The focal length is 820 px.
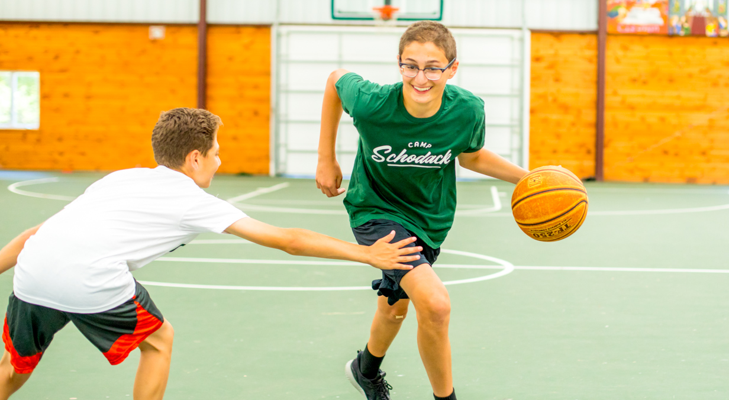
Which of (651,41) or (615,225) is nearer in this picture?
(615,225)

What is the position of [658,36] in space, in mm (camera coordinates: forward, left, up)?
(16829, -6057, 3361)

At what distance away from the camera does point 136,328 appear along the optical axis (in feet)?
8.09

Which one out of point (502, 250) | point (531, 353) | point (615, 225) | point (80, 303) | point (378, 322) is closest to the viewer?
point (80, 303)

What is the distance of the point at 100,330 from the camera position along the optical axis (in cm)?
246

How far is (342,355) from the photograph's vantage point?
394cm

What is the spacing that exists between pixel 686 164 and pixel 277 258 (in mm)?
12641

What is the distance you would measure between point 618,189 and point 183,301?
37.7ft

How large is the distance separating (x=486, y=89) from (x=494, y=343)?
44.1ft

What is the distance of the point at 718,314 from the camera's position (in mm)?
4865

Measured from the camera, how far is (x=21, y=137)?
57.7 feet

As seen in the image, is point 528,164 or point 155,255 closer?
point 155,255

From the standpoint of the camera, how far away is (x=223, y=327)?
4414mm

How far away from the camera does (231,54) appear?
17.4 metres

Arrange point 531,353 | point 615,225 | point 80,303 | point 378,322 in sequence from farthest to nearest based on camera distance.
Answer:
point 615,225 > point 531,353 > point 378,322 > point 80,303

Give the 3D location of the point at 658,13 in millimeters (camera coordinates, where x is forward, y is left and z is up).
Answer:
(16626, -5996, 3802)

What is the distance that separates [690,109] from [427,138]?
1537cm

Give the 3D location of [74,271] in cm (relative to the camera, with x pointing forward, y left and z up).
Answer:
(233, 83, -20)

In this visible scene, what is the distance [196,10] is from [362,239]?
15089mm

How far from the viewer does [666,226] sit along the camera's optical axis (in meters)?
9.33

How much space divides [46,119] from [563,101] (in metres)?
11.0

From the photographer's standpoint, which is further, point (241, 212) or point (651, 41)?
point (651, 41)

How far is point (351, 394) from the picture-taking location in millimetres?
3432
